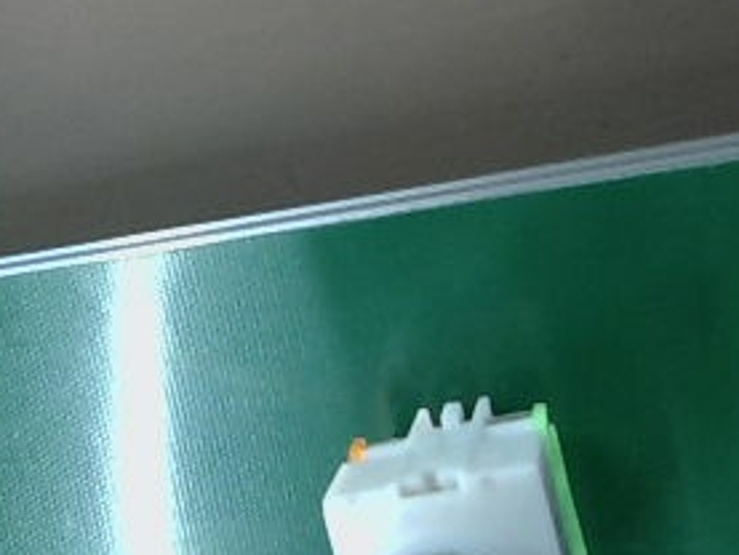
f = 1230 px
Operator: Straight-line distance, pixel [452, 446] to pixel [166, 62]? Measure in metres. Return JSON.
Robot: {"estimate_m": 0.117}
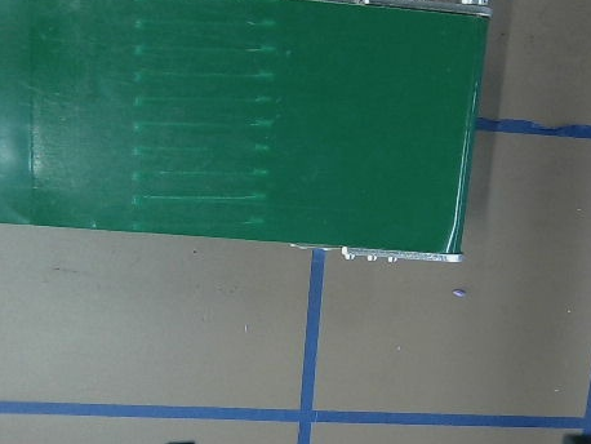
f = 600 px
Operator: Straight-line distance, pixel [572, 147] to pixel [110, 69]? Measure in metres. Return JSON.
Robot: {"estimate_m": 0.330}
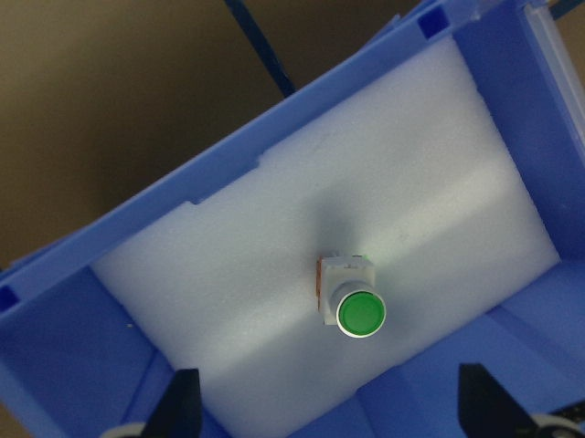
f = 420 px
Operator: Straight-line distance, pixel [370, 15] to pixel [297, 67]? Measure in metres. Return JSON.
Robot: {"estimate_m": 0.056}
